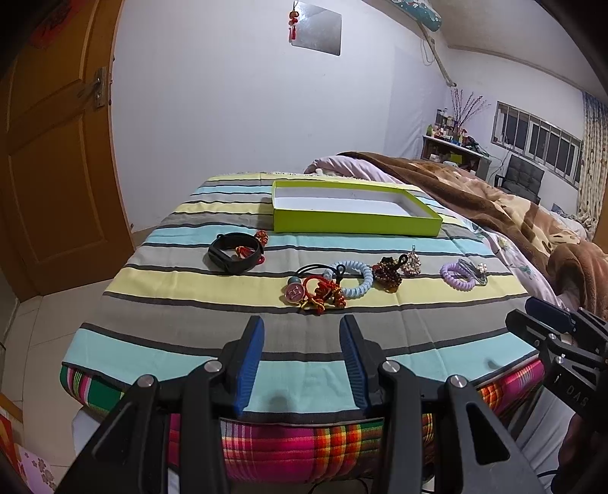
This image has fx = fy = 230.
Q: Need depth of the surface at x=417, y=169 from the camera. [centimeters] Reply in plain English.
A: In camera coordinates, the surface at x=417, y=169 has a depth of 81.2 centimeters.
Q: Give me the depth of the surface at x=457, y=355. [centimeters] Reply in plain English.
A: The camera is separated from the surface at x=457, y=355 by 16.2 centimeters.
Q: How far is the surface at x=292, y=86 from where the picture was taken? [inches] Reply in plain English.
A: The estimated depth of the surface at x=292, y=86 from the camera is 45.7 inches.
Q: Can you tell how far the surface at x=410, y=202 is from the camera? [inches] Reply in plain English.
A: The surface at x=410, y=202 is at a depth of 16.9 inches.
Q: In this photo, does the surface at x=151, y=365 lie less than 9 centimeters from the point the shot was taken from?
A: Nope.
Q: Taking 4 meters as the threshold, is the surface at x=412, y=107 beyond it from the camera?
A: Nope.
